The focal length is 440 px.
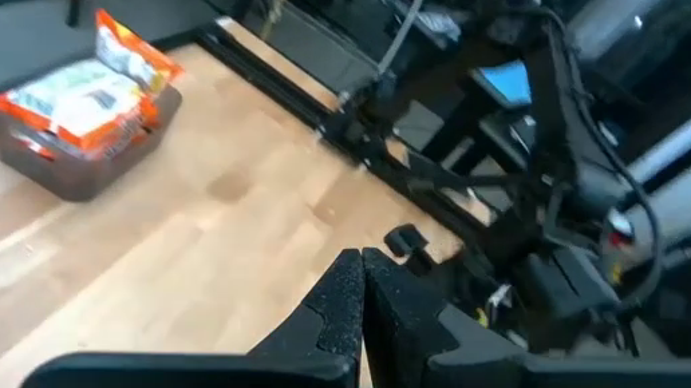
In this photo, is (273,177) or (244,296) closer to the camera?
(244,296)

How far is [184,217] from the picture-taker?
0.549 m

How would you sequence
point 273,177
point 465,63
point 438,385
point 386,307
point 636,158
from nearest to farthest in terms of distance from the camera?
point 438,385, point 386,307, point 465,63, point 273,177, point 636,158

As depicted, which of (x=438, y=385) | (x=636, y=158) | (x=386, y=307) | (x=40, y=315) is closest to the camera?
(x=438, y=385)

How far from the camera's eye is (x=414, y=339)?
0.211ft

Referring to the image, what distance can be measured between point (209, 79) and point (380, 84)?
313 mm

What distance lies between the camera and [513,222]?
1.357ft

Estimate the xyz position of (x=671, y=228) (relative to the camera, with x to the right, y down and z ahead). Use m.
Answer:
(2.219, 0.232, 3.083)

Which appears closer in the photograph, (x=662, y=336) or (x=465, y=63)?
(x=465, y=63)

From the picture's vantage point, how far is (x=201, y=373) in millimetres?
35

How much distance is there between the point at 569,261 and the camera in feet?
1.212

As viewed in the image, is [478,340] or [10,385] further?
[10,385]

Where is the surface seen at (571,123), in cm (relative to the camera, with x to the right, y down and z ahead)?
(20.5, -6.4, 40.7)

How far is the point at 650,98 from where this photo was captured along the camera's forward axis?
3443 millimetres

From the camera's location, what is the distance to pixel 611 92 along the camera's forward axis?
3509 millimetres

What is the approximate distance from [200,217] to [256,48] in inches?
20.35

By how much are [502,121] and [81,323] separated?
43.34 inches

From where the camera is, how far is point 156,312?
0.449m

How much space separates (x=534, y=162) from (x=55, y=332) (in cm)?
47.4

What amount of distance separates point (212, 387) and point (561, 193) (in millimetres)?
395

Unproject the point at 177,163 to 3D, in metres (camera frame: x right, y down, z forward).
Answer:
(-0.240, -0.043, 0.603)

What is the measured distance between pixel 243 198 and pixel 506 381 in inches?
24.05

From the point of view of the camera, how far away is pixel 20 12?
1853 mm
